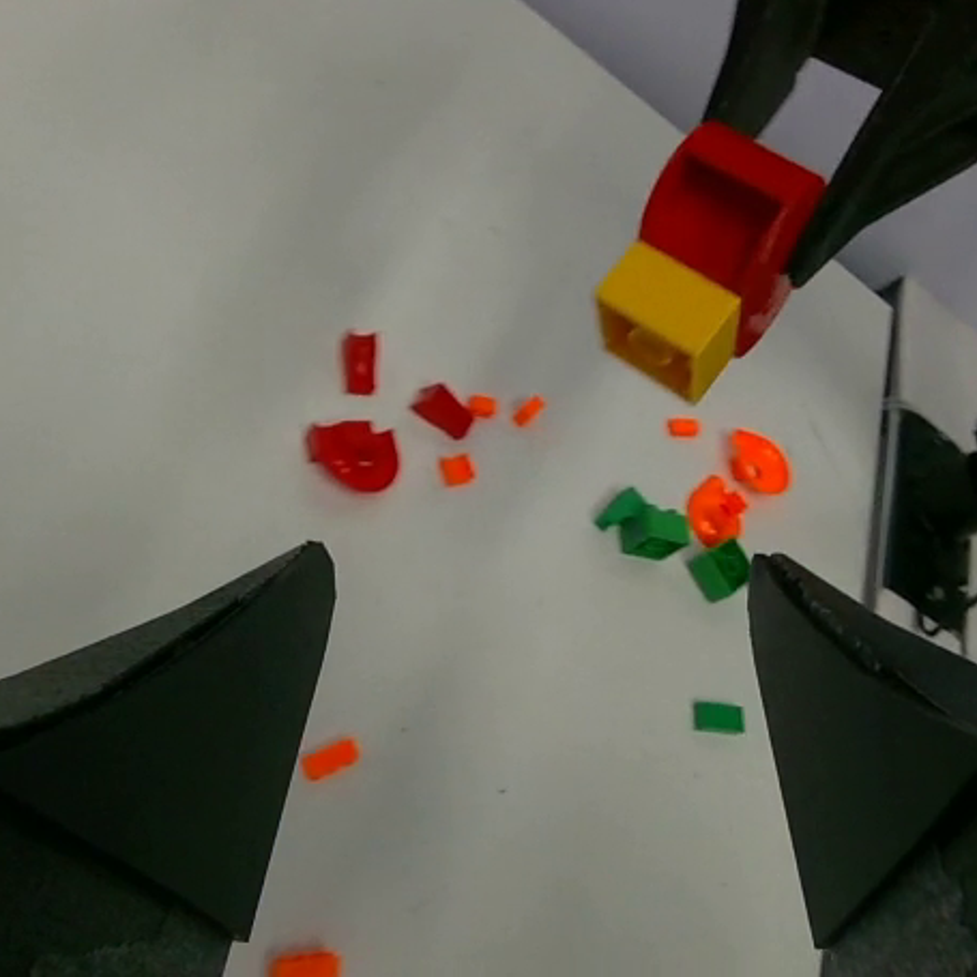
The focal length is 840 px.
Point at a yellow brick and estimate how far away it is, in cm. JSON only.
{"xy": [666, 321], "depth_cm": 20.3}
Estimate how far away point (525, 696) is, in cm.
44.7
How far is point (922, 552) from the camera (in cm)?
67.2
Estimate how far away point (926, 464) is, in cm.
72.6
